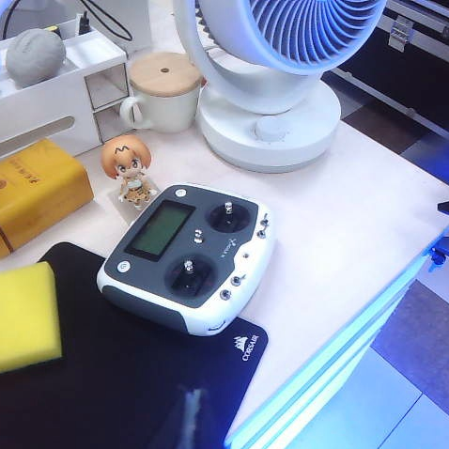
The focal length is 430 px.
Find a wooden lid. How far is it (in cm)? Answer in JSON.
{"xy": [163, 74], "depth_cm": 60.3}
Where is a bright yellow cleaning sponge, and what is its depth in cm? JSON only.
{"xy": [17, 332], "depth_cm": 39.9}
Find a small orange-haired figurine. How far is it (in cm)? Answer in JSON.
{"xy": [126, 155], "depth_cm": 47.7}
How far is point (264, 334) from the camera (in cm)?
44.1
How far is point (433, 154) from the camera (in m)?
1.831
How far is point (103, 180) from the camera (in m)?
0.577
